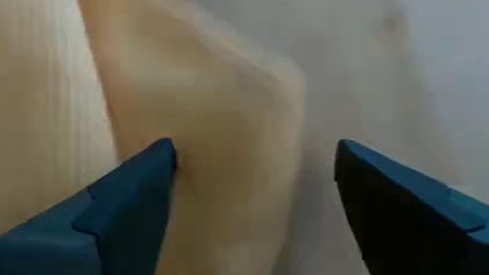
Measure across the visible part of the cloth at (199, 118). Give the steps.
Physical span ~ 6.2 cm
Opposite edges: (116, 140), (303, 91)
Span in the image = sqrt((303 - 116)**2 + (140 - 91)**2) = 193 px
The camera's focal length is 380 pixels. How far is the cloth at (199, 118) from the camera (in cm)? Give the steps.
Distance from the camera = focal length * physical span / span in the image = 380 * 6.2 / 193 = 12.2 cm
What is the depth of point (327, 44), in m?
0.12
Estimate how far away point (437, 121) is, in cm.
11.7
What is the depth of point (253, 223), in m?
0.12
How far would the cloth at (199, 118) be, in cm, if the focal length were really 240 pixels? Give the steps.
Distance from the camera = focal length * physical span / span in the image = 240 * 6.2 / 193 = 7.7 cm
